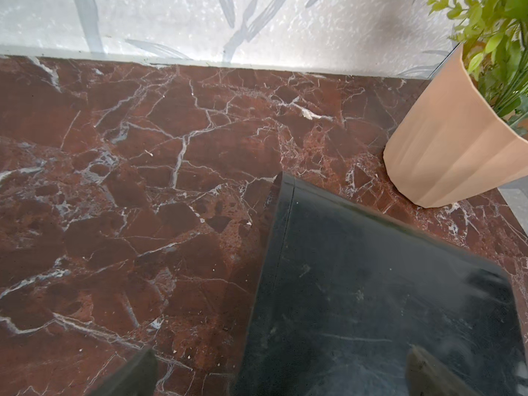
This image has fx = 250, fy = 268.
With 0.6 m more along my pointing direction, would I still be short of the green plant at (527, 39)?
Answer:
no
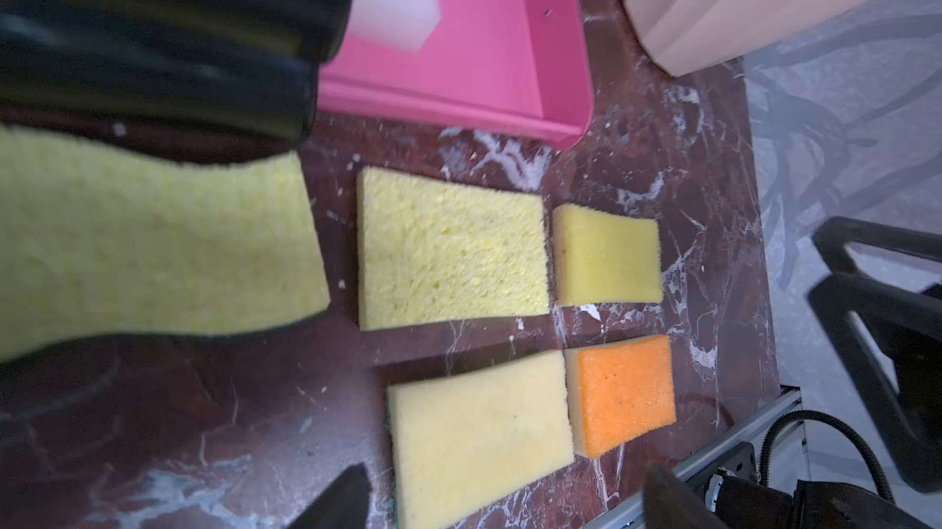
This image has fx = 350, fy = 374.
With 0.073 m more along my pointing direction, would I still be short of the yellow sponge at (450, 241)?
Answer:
yes
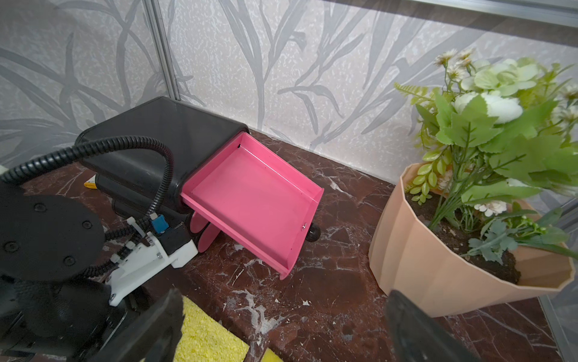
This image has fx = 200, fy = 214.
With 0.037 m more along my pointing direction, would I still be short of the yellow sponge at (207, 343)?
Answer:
yes
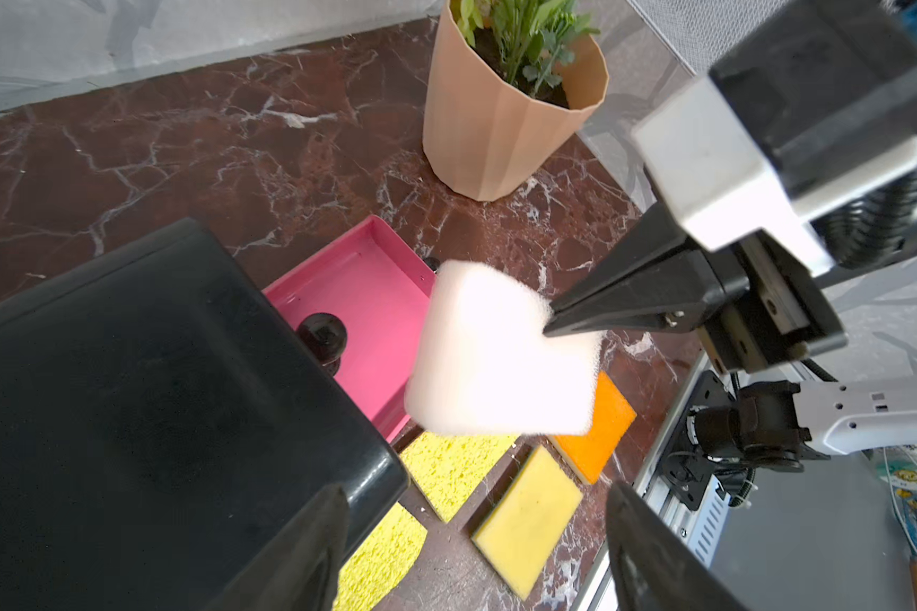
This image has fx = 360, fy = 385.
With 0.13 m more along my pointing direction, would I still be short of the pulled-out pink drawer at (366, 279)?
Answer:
yes
